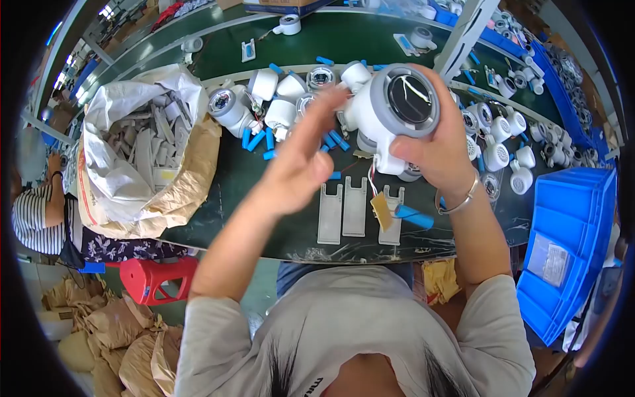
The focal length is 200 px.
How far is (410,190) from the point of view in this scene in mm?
357

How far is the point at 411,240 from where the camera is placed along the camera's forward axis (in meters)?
0.35

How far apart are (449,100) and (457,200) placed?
10.0cm

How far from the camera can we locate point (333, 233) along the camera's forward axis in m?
0.35

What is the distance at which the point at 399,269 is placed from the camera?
0.48 metres

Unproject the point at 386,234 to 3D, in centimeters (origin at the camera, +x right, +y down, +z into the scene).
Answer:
(11.5, 7.7, 35.1)

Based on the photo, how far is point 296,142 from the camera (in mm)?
172

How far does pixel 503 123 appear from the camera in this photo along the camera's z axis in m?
0.34

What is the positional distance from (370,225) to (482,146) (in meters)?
0.34

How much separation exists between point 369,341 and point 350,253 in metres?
0.19

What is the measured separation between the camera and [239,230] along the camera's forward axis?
0.21 metres

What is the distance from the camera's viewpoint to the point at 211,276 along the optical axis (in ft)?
0.72

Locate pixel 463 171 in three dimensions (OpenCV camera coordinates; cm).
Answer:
(12.6, -1.9, 15.1)

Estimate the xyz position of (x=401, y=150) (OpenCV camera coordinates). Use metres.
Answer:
(0.053, -0.028, 0.128)

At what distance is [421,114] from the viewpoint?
0.424 feet
